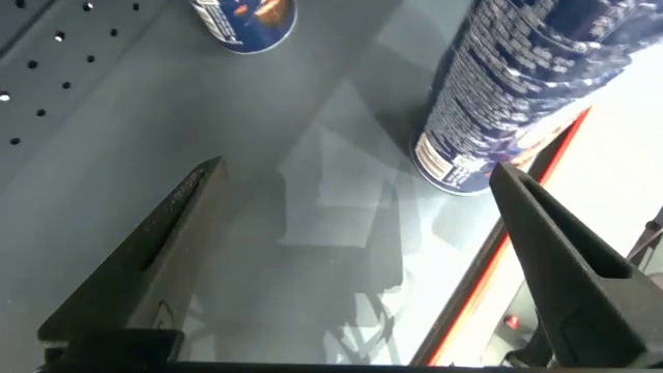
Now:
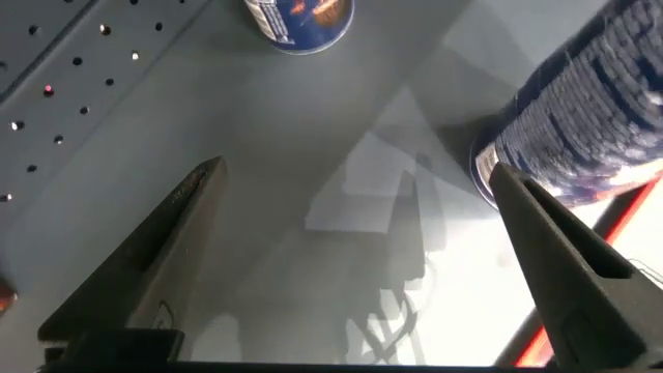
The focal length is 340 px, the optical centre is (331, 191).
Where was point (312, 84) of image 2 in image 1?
[261, 80]
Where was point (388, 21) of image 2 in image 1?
[329, 21]
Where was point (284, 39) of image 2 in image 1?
[232, 40]
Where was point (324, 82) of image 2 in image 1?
[273, 78]
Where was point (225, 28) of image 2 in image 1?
[178, 32]
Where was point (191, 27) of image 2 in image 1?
[146, 32]
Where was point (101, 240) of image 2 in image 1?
[63, 236]
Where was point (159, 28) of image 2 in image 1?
[114, 34]
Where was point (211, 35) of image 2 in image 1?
[166, 39]
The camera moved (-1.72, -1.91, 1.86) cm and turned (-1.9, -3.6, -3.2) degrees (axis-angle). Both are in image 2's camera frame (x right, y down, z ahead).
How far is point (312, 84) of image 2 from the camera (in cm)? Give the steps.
Match in image 1: (261, 80)
Lens distortion: small
Corrected for the turn = (261, 80) rotated by (1.9, 3.6, 3.2) degrees = (289, 65)
Disparity in x = 289 - 312 = -23 px
Pixels from centre = 289 - 331 = -42 px
Depth = (focal length * move right - pixels from centre * move ahead) / disparity = (340 * (-1.72) - (-42) * 1.86) / (-23) = (-584.8 - (-78.12)) / (-23) = -506.68 / (-23) = 22.0 cm
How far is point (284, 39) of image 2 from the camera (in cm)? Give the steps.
Match in image 1: (232, 40)
Lens distortion: small
Corrected for the turn = (232, 40) rotated by (1.9, 3.6, 3.2) degrees = (262, 24)
Disparity in x = 262 - 284 = -22 px
Pixels from centre = 262 - 331 = -69 px
Depth = (focal length * move right - pixels from centre * move ahead) / disparity = (340 * (-1.72) - (-69) * 1.86) / (-22) = (-584.8 - (-128.34)) / (-22) = -456.46 / (-22) = 20.7 cm
